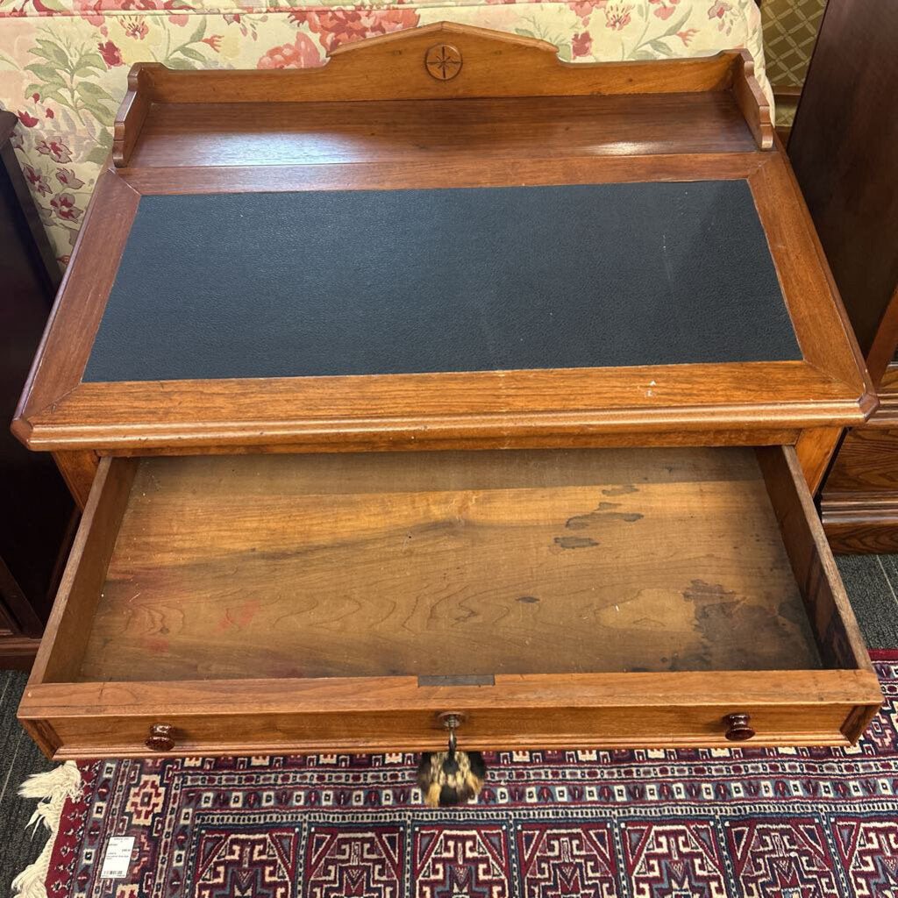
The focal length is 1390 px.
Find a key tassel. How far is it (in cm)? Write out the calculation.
Pixel: (451, 776)
Edges: (419, 787), (484, 762)
Apparent span = sqrt((484 - 419)^2 + (787 - 762)^2) = 70 px
Actual span ≈ 6.2 cm
Depth = focal length * actual span / apparent span = 1390 * 6.2 / 70 = 123.1 cm
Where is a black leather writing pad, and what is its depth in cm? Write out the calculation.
Pixel: (440, 283)
Edges: (111, 294), (774, 272)
Apparent span = sqrt((774 - 111)^2 + (294 - 272)^2) = 663 px
Actual span ≈ 63.5 cm
Depth = focal length * actual span / apparent span = 1390 * 63.5 / 663 = 133.1 cm
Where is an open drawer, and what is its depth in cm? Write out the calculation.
Pixel: (446, 604)
Edges: (57, 610), (843, 598)
Apparent span = sqrt((843 - 57)^2 + (610 - 598)^2) = 786 px
Actual span ≈ 72.6 cm
Depth = focal length * actual span / apparent span = 1390 * 72.6 / 786 = 128.4 cm
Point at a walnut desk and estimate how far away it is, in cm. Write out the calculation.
Pixel: (447, 414)
Edges: (20, 433), (868, 395)
Apparent span = sqrt((868 - 20)^2 + (433 - 395)^2) = 849 px
Actual span ≈ 80.1 cm
Depth = focal length * actual span / apparent span = 1390 * 80.1 / 849 = 131.1 cm
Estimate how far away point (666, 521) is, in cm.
134.7
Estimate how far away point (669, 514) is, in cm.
135.2
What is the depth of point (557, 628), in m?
1.28
